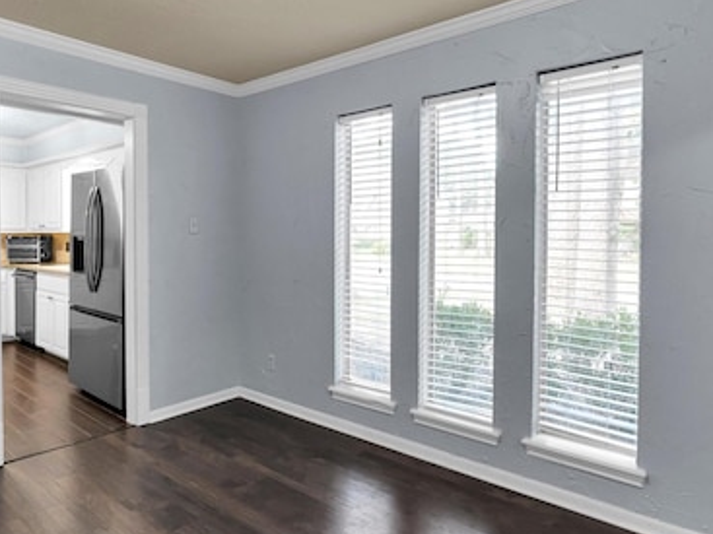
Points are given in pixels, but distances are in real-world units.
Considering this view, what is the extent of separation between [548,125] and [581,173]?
0.99 ft

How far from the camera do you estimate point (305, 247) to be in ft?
12.3

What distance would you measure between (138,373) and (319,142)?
2.06 m

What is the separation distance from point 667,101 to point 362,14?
1513mm

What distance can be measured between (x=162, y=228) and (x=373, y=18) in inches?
78.5

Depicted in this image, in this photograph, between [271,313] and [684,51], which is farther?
[271,313]

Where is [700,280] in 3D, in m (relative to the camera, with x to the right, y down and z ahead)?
(1.42, 0.05, 2.45)

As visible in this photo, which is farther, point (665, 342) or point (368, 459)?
point (368, 459)

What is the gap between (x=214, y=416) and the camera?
3758mm

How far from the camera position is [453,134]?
309cm

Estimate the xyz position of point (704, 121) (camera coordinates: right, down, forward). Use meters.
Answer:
(1.43, -0.62, 2.41)

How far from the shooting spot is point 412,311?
328cm

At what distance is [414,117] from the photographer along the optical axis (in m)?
3.20

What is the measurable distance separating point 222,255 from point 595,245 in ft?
8.49

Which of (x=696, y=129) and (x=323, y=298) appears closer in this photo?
(x=696, y=129)

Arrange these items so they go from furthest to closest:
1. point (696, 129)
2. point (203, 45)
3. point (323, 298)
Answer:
1. point (323, 298)
2. point (203, 45)
3. point (696, 129)

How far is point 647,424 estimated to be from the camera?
8.48 ft

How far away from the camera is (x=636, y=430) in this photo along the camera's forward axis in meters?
2.64

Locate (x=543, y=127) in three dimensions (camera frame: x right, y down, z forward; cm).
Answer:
(92, -72, 279)

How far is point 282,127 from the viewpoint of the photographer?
3844 mm

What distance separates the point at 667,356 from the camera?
253 centimetres

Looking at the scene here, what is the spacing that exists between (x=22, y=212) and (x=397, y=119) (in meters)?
5.27

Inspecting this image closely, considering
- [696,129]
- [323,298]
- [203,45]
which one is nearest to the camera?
[696,129]
